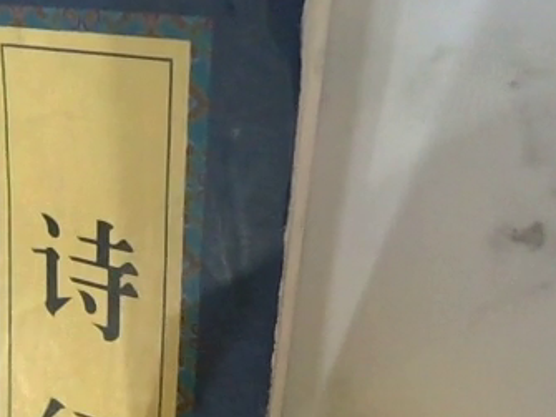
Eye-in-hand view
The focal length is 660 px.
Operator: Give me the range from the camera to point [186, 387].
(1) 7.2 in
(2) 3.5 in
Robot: 2
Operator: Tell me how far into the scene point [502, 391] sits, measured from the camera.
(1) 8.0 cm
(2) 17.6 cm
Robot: 1
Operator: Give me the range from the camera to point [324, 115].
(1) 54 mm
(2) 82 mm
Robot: 2
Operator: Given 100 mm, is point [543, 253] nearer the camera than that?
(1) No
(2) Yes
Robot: 2
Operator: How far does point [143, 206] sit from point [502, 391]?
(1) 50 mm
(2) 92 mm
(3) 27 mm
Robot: 1
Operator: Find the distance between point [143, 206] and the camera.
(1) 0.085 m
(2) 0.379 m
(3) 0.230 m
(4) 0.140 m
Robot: 1
